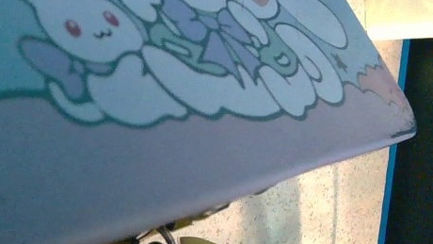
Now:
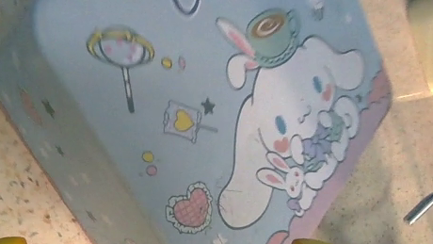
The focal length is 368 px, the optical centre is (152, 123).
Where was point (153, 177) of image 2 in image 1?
out of view
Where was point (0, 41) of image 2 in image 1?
out of view
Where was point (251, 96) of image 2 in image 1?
out of view
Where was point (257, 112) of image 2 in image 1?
out of view
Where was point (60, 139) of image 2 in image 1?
out of view
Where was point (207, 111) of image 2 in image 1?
out of view
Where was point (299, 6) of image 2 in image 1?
out of view
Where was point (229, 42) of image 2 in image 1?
out of view
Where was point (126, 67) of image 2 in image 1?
out of view
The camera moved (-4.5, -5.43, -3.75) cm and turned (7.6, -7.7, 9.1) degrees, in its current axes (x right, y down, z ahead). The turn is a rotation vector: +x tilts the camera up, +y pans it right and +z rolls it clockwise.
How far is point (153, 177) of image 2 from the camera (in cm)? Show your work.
In image 1: out of view, so can't triangulate
Depth by eye ≈ 10.9 cm
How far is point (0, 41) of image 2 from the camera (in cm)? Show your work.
In image 1: out of view, so can't triangulate
Depth by eye ≈ 16.2 cm
